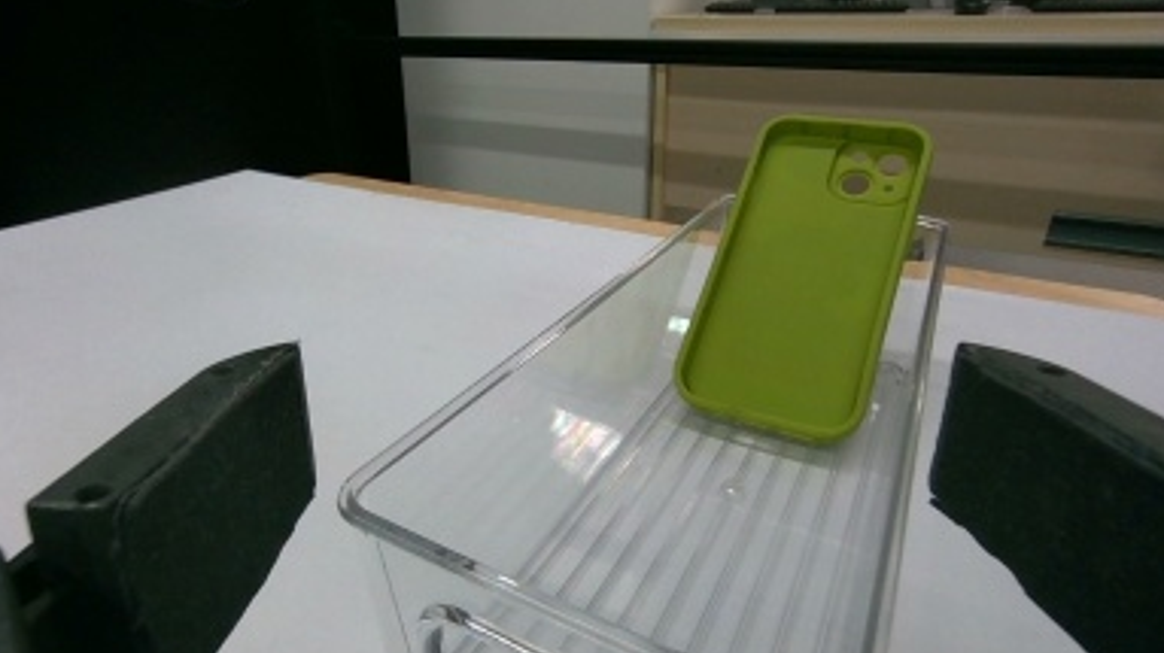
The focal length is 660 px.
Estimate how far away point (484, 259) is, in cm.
45.2
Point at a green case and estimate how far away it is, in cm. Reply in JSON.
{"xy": [779, 356], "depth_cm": 27.1}
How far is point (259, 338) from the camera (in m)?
0.35
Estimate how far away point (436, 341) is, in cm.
34.4
